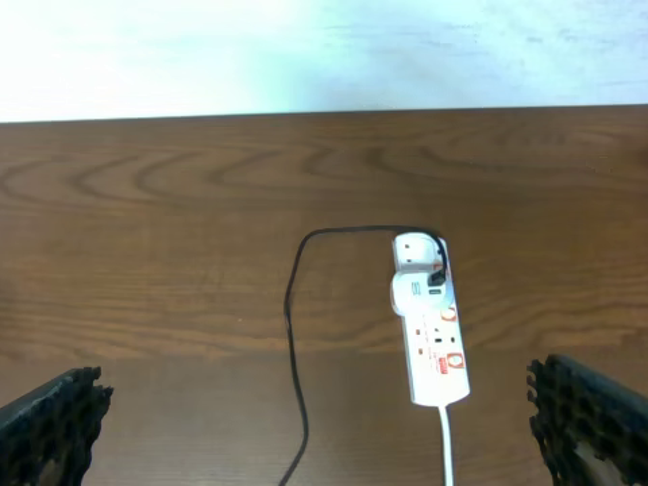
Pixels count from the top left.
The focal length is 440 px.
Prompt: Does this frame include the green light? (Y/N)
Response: N

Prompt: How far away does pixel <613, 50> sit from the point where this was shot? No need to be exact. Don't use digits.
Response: Fifty-eight centimetres

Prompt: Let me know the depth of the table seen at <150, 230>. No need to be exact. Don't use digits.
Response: Fifty-eight centimetres

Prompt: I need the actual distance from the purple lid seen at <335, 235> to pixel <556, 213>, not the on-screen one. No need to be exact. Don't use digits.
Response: Not found

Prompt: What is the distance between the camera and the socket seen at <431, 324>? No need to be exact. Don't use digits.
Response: Fifty-two centimetres

